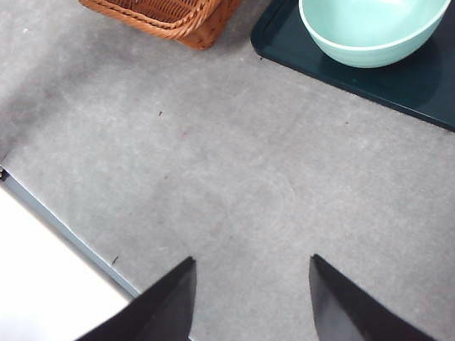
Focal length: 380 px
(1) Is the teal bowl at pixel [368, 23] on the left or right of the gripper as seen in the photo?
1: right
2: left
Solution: 1: right
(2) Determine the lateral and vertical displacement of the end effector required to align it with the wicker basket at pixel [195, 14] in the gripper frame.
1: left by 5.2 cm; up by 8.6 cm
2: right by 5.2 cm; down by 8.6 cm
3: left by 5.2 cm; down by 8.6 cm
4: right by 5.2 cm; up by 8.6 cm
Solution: 1: left by 5.2 cm; up by 8.6 cm
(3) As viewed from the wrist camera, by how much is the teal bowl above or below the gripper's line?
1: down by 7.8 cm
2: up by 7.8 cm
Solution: 2: up by 7.8 cm
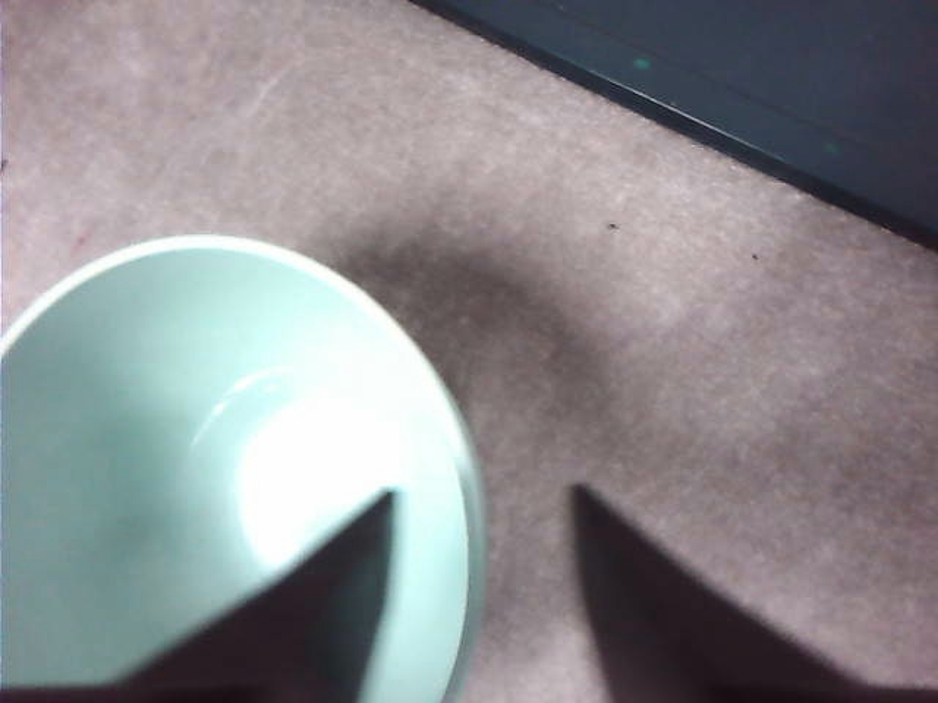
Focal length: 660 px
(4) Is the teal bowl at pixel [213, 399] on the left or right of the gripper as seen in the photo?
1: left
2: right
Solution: 1: left
